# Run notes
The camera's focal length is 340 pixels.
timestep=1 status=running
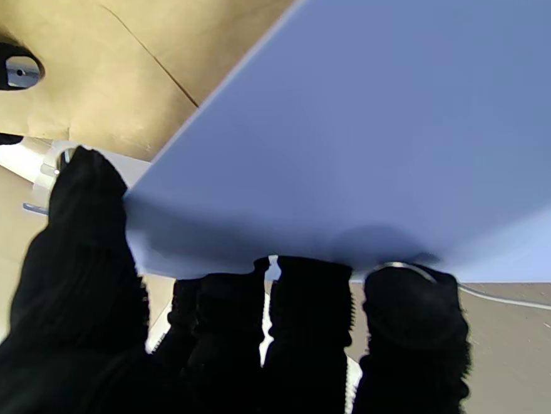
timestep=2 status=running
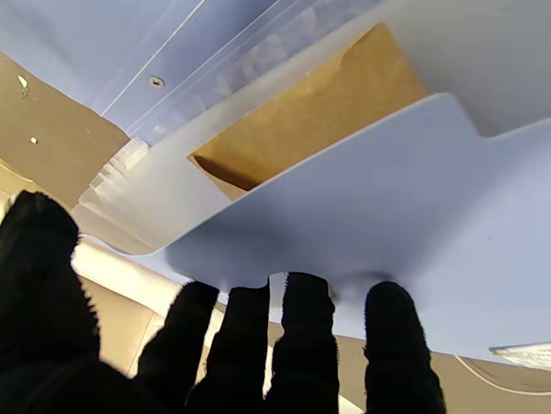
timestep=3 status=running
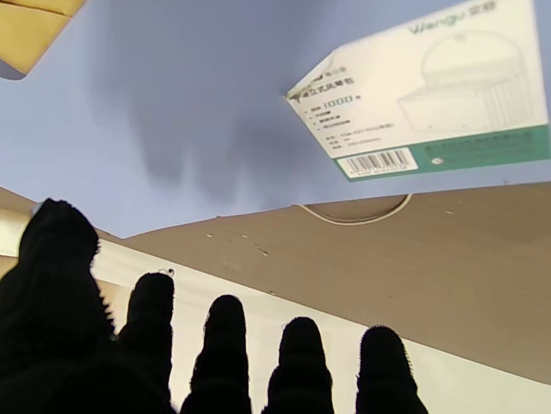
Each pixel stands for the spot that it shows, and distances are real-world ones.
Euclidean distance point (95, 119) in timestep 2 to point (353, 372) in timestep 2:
0.418 metres.
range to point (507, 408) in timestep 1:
0.382 metres.
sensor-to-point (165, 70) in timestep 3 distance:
0.167 metres.
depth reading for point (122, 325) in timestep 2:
0.486 metres.
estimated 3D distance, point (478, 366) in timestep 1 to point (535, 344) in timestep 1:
0.078 metres.
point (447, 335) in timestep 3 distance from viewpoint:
0.444 metres.
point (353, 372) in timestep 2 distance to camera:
0.427 metres.
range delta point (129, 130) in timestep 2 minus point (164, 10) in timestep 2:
0.120 metres.
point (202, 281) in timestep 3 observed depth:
0.467 metres.
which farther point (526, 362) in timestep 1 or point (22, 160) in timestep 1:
Point (22, 160) in timestep 1.
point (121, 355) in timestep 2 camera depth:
0.455 metres.
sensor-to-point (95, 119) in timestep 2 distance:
0.344 metres.
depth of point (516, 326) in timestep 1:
0.289 metres.
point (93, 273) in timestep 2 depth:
0.541 metres.
